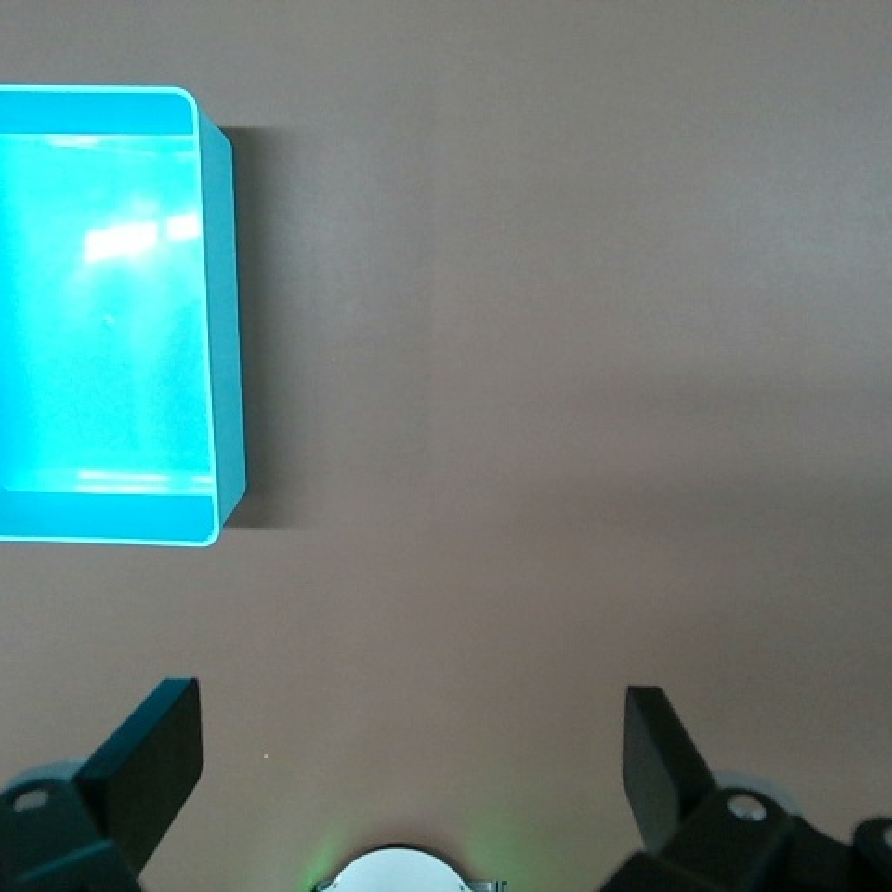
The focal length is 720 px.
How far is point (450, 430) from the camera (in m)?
0.620
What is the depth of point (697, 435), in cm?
61.9
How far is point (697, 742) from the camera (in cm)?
68.2
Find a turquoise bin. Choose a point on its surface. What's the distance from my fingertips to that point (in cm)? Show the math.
Where the fingertips would meet: at (414, 726), depth ~ 16.4 cm
Turquoise bin: at (47, 227), depth ~ 58.4 cm
Ahead = object depth - fingertip depth = 58.4 - 16.4 = 42.0 cm
Right of the fingertips ~ -32.7 cm
Down from the fingertips ~ -24.7 cm
Straight-line distance = sqrt(ahead**2 + right**2 + down**2) = sqrt(42.0**2 + (-32.7)**2 + (-24.7)**2) = 58.7 cm
